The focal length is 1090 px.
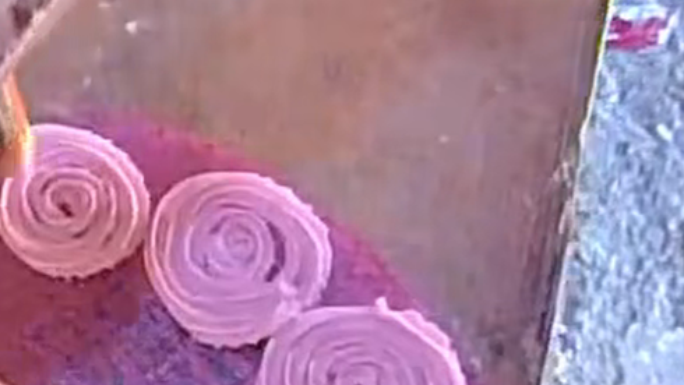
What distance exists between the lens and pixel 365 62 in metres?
0.520

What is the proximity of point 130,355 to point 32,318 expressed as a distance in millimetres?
46

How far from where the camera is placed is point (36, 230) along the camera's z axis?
0.465 metres

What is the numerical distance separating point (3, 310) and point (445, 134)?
213 millimetres

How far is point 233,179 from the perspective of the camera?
1.573 ft

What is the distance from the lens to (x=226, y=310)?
1.503 ft

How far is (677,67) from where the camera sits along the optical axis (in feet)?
5.240

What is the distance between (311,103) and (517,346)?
14.4 cm

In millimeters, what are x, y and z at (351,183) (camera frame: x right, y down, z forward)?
(4, -4, 497)

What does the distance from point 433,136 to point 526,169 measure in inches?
1.75

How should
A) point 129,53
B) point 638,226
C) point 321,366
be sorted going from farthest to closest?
point 638,226, point 129,53, point 321,366

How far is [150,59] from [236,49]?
0.134 ft

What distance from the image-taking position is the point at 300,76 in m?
0.516

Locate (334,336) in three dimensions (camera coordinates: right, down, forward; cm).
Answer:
(-0.3, 6.1, 45.7)

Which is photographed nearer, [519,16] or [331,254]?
[331,254]

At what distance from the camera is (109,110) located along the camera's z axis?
0.497m

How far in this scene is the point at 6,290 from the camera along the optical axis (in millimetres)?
464

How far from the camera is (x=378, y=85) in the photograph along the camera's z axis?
20.35 inches

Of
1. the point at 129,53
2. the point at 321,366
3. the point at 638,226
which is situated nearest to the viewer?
the point at 321,366

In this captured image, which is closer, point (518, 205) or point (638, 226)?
point (518, 205)

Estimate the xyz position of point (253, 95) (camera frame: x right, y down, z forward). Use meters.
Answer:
(-0.041, -0.045, 0.509)
